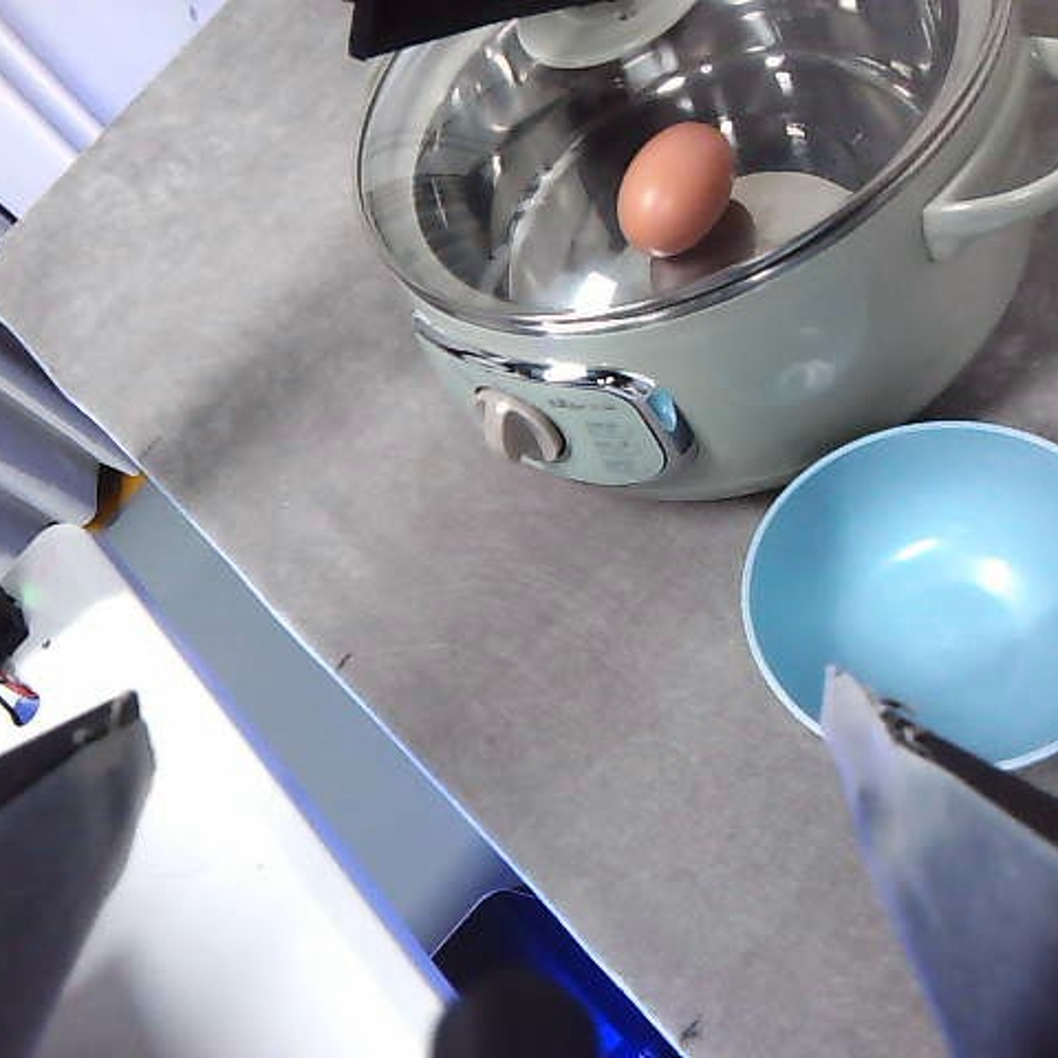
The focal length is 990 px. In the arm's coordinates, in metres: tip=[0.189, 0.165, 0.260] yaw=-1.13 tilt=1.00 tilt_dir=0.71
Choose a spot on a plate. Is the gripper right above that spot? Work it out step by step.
Plate: at (957, 585)
Where the gripper would land: (776, 989)
Gap right in the image ≈ 0.084 m
Gap up in the image ≈ 0.124 m
Image right, in the arm's axes = (cos(yaw), sin(yaw)) = (cos(-1.13), sin(-1.13)) = (0.427, -0.904)
Image up, in the arm's axes = (-sin(yaw), cos(yaw)) = (0.904, 0.427)
Move = gap right · image right + gap up · image up = 0.084 · (0.427, -0.904) + 0.124 · (0.904, 0.427) = (0.148, -0.023) m
Target = tip + move = (0.189, 0.165) + (0.148, -0.023) = (0.337, 0.142) m
Length of the move = √(0.148² + (-0.023)²) = 0.150 m
Lined up (within 0.02 m)? 0.150 ≥ 0.02, so no
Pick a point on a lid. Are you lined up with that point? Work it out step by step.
Lid: at (508, 153)
Where the gripper would land: (776, 989)
Gap right in the image ≈ -0.058 m
Gap up in the image ≈ 0.337 m
Image right, in the arm's axes = (cos(yaw), sin(yaw)) = (cos(-1.13), sin(-1.13)) = (0.427, -0.904)
Image up, in the arm's axes = (-sin(yaw), cos(yaw)) = (0.904, 0.427)
Move = gap right · image right + gap up · image up = -0.058 · (0.427, -0.904) + 0.337 · (0.904, 0.427) = (0.280, 0.196) m
Target = tip + move = (0.189, 0.165) + (0.280, 0.196) = (0.469, 0.361) m
Length of the move = √(0.280² + 0.196²) = 0.342 m
Lined up (within 0.02 m)? 0.342 ≥ 0.02, so no
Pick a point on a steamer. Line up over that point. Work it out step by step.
Steamer: at (768, 378)
Where the gripper would land: (776, 989)
Gap right in the image ≈ 0.037 m
Gap up in the image ≈ 0.169 m
Image right, in the arm's axes = (cos(yaw), sin(yaw)) = (cos(-1.13), sin(-1.13)) = (0.427, -0.904)
Image up, in the arm's axes = (-sin(yaw), cos(yaw)) = (0.904, 0.427)
Move = gap right · image right + gap up · image up = 0.037 · (0.427, -0.904) + 0.169 · (0.904, 0.427) = (0.169, 0.039) m
Target = tip + move = (0.189, 0.165) + (0.169, 0.039) = (0.358, 0.204) m
Length of the move = √(0.169² + 0.039²) = 0.173 m
Already lined up (within 0.02 m)? 0.173 ≥ 0.02, so no
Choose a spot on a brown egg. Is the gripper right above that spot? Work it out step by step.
Brown egg: at (677, 188)
Where the gripper would land: (776, 989)
Gap right in the image ≈ 0.015 m (measured in the arm's xy plane; from this camera angle, the point appears left of the landing spot)
Gap up in the image ≈ 0.277 m
Image right, in the arm's axes = (cos(yaw), sin(yaw)) = (cos(-1.13), sin(-1.13)) = (0.427, -0.904)
Image up, in the arm's axes = (-sin(yaw), cos(yaw)) = (0.904, 0.427)
Move = gap right · image right + gap up · image up = 0.015 · (0.427, -0.904) + 0.277 · (0.904, 0.427) = (0.257, 0.105) m
Target = tip + move = (0.189, 0.165) + (0.257, 0.105) = (0.446, 0.270) m
Length of the move = √(0.257² + 0.105²) = 0.278 m
Lined up (within 0.02 m)? 0.278 ≥ 0.02, so no
